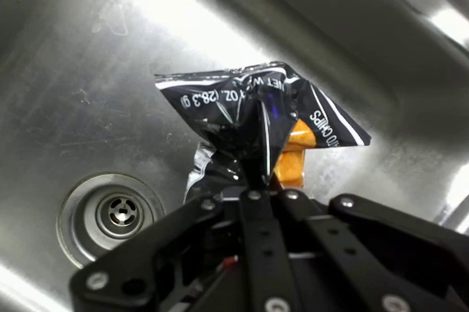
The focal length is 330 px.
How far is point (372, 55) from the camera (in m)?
0.286
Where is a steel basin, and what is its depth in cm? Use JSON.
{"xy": [37, 111], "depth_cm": 33.8}
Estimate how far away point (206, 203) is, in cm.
12.2
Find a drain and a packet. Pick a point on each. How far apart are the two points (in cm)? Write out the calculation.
Drain: pixel (111, 207), depth ≈ 37.8 cm
Packet: pixel (243, 106), depth ≈ 14.9 cm
Difference in the image plane ≈ 14.6 cm
Depth difference = 37.8 − 14.9 = 22.9 cm
Total distance = √(difference in the image plane² + depth difference²) = √(14.6² + 22.9²) = 27.2 cm
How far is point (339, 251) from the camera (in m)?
0.087
